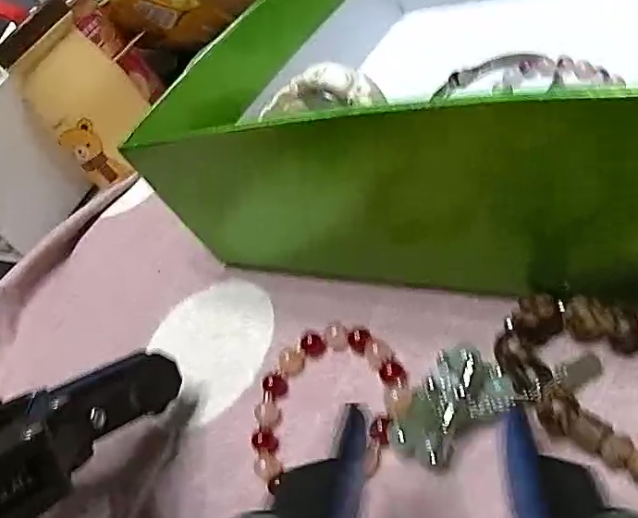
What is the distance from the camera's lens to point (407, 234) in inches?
6.30

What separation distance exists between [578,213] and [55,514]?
23.2cm

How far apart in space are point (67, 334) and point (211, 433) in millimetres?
149

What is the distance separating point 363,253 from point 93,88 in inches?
10.53

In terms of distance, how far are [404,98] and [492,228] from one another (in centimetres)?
14.6

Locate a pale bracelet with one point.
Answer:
(325, 87)

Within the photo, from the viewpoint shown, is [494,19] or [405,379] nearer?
[405,379]

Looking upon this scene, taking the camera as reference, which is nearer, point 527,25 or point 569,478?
point 569,478

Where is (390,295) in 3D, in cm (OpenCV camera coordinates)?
(2.4, 1.2, 19.0)

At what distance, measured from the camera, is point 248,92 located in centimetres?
25.5

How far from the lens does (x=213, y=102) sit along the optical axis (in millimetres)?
241

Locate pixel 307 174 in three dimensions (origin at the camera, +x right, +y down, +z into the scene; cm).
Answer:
(-0.4, -2.3, 15.9)

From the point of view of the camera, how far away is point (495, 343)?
0.150m

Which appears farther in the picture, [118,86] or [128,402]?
[118,86]

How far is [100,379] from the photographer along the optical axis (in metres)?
0.173

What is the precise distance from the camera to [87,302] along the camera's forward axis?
30.7cm

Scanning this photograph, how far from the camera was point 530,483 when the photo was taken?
0.085 m

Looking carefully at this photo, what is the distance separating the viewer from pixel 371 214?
160 mm
